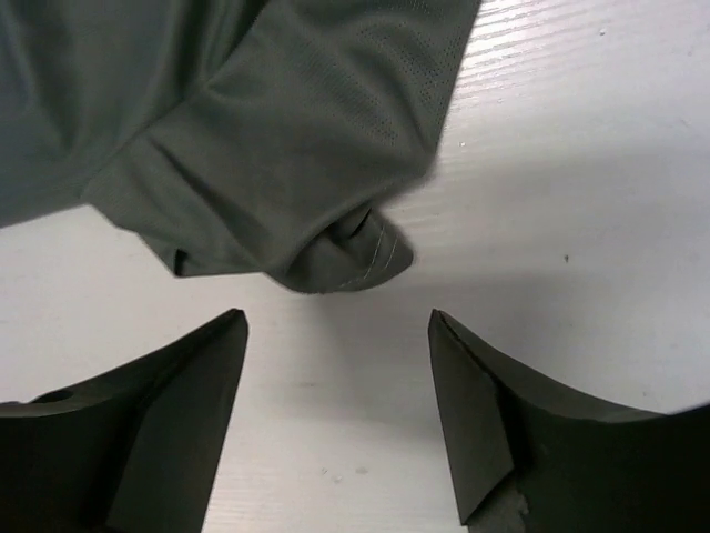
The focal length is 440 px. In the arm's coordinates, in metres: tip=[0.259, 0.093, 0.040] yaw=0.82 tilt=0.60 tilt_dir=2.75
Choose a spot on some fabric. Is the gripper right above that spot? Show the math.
Fabric: pixel (240, 132)
Going straight down, the gripper lands at: (356, 291)
Error right in the picture ≈ -0.045 m
Error up in the picture ≈ 0.060 m
Picture right, in the arm's axes = (cos(yaw), sin(yaw)) = (cos(0.82), sin(0.82)) = (0.682, 0.731)
Picture up, in the arm's axes = (-sin(yaw), cos(yaw)) = (-0.731, 0.682)
Move = error right · picture right + error up · picture up = -0.045 · (0.682, 0.731) + 0.060 · (-0.731, 0.682) = (-0.075, 0.008) m
Goal = tip + move = (0.259, 0.093) + (-0.075, 0.008) = (0.184, 0.101) m
Length of the move = √((-0.075)² + 0.008²) = 0.075 m
Lined up (within 0.02 m)? 0.075 ≥ 0.02, so no
